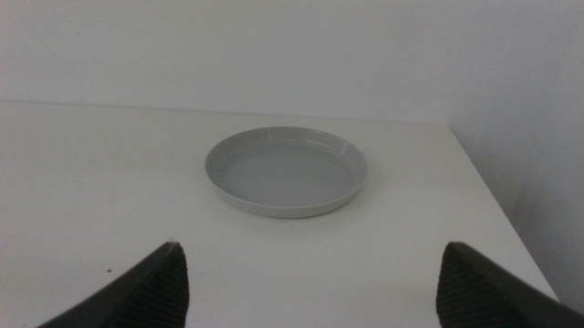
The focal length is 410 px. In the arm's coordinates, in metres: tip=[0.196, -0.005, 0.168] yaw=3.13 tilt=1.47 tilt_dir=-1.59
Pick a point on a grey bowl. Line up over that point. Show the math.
Grey bowl: pixel (286, 171)
Going straight down, the gripper lands: below the image
Gap right in the image ~ -0.007 m
Gap up in the image ~ 0.334 m
Image right, in the arm's axes = (cos(yaw), sin(yaw)) = (cos(3.13), sin(3.13)) = (-1.000, 0.012)
Image up, in the arm's axes = (-sin(yaw), cos(yaw)) = (-0.012, -1.000)
Move = gap right * image right + gap up * image up = -0.007 * (-1.000, 0.012) + 0.334 * (-0.012, -1.000) = (0.003, -0.334) m
New position = tip + move = (0.196, -0.005) + (0.003, -0.334) = (0.199, -0.339) m
Distance to move = sqrt(0.003**2 + (-0.334)**2) = 0.334 m
Already lined up (within 0.02 m)? 0.334 >= 0.02, so no
